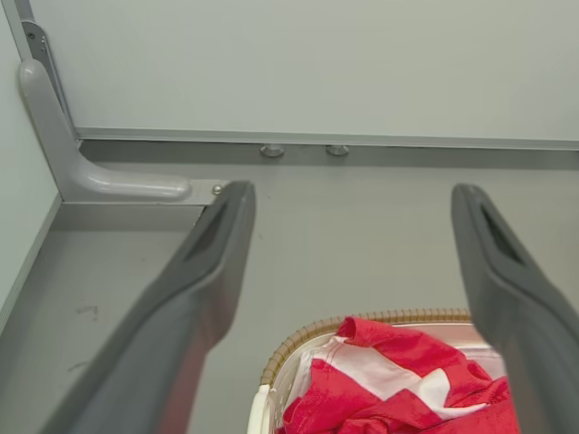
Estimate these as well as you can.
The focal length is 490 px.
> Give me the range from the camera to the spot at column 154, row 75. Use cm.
About 65.5 cm.
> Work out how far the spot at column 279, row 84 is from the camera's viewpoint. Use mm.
About 668 mm.
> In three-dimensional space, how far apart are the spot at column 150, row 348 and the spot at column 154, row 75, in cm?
About 63.9 cm.
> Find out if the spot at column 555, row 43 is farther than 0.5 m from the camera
Yes.
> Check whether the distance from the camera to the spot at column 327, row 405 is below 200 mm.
No.
